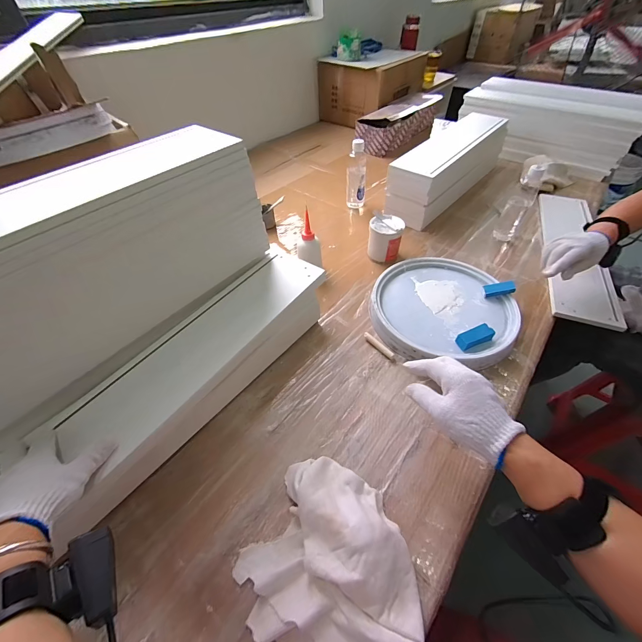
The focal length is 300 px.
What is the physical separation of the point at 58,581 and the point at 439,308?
0.667m

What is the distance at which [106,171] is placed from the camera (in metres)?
0.475

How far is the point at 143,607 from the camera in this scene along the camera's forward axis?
369 mm

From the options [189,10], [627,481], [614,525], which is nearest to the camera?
[614,525]

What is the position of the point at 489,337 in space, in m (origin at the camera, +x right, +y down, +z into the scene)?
(0.324, 0.032, 0.581)

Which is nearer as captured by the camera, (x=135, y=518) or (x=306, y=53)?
(x=135, y=518)

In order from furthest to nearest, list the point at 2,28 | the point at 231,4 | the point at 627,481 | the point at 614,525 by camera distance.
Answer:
the point at 627,481 > the point at 231,4 > the point at 2,28 > the point at 614,525

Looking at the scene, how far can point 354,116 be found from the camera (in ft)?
4.629

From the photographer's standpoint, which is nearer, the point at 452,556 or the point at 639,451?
the point at 452,556

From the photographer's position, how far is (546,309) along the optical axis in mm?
678

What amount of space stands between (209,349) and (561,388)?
1.509 meters

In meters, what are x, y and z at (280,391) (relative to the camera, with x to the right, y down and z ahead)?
(-0.072, 0.127, 0.546)

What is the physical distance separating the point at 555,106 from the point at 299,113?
3.539 ft

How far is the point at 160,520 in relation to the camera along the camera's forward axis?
42.8 centimetres

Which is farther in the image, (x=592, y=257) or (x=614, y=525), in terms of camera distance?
(x=592, y=257)

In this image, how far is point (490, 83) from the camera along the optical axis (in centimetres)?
130.5

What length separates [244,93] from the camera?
127.8 cm

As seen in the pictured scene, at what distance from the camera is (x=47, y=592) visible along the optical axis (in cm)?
23.9

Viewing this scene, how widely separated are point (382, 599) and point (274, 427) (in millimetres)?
259

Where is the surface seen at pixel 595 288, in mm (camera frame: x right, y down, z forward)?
(629, -75, 694)

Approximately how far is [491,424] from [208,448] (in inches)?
16.03

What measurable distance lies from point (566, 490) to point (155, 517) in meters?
0.502

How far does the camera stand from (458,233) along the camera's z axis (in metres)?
0.891
